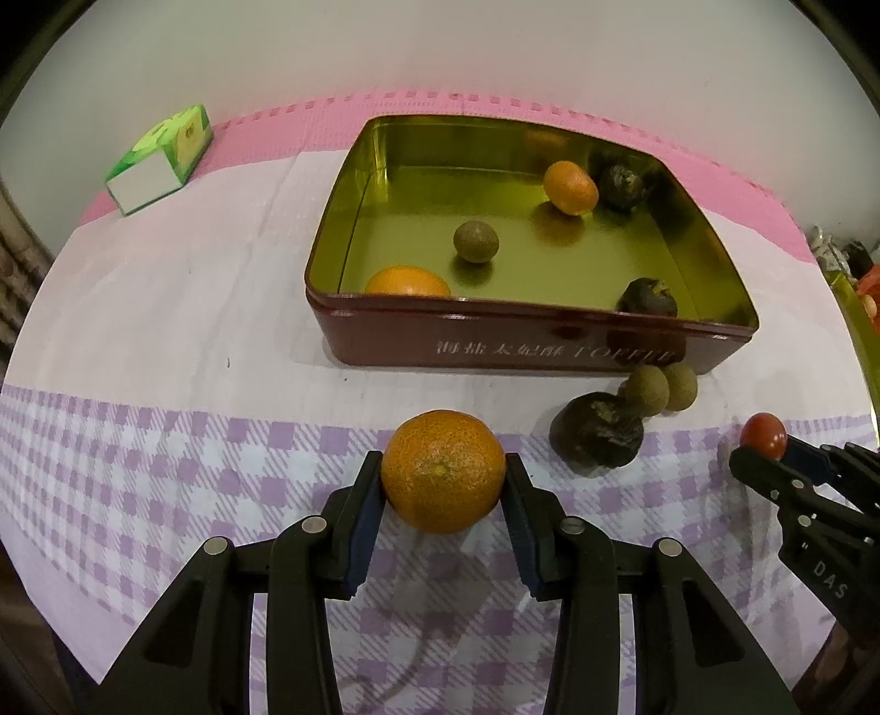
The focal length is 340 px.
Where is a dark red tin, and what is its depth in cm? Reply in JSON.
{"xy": [384, 335], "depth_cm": 13.5}
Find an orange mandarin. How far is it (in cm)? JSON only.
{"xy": [443, 471], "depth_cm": 9.6}
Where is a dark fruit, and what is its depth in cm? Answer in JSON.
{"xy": [596, 429], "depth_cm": 12.3}
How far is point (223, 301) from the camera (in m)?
0.174
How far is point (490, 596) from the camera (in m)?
0.117
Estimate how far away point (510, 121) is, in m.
0.192
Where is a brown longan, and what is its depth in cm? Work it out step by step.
Position in the image: (475, 240)
Edge pixels: (454, 231), (496, 252)
Apparent size = sqrt((496 - 454)^2 + (252 - 231)^2) = 47 px
Physical size: about 2.6 cm
Depth = focal length * physical size / apparent size = 340 * 2.6 / 47 = 18.8 cm
